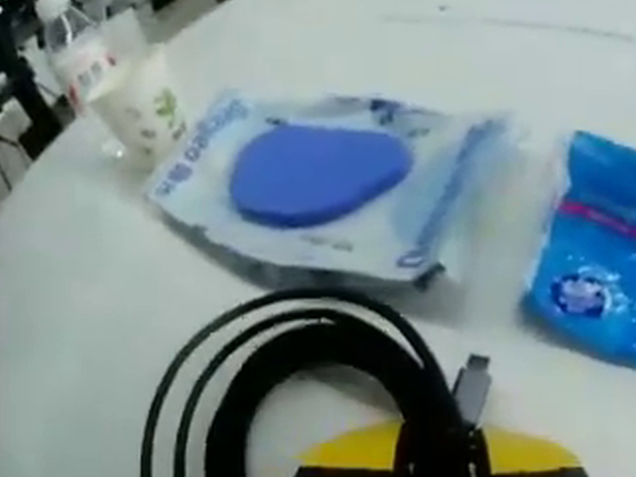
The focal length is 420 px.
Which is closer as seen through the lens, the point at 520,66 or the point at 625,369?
the point at 625,369

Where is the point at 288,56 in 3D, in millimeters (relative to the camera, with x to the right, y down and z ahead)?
(-37, -172, 377)

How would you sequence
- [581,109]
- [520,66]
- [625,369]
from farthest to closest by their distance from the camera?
[520,66] > [581,109] > [625,369]

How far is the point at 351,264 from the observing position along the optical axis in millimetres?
165

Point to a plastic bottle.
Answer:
(76, 62)

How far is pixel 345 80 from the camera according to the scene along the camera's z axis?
30.0cm

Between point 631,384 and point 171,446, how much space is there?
180mm

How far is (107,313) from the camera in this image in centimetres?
22.9

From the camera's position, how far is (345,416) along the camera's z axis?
0.14m

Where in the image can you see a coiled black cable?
(284, 396)

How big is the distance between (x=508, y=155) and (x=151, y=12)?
5.20 metres

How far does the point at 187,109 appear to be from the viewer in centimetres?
37.8

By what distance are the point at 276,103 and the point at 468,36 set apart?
0.16 meters

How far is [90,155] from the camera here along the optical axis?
0.42 metres

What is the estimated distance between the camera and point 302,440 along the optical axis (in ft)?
0.46

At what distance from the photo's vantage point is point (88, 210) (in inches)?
12.96

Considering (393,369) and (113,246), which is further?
(113,246)

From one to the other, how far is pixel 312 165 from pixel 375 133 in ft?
0.13

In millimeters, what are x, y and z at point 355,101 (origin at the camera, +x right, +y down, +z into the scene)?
(21, -87, 260)

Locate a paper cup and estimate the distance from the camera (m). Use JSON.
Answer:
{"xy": [147, 105], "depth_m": 0.277}
